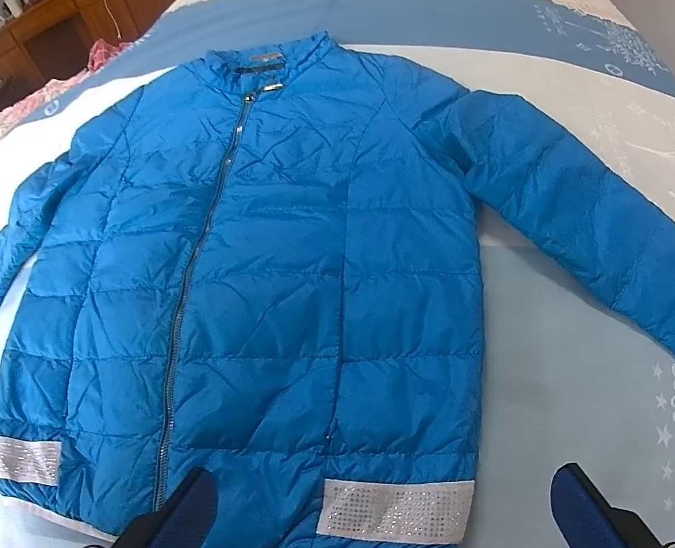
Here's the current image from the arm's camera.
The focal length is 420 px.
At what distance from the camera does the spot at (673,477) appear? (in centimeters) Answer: 20.3 cm
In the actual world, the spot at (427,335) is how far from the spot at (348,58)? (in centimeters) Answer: 35.5 cm
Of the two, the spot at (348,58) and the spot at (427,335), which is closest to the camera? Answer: the spot at (427,335)
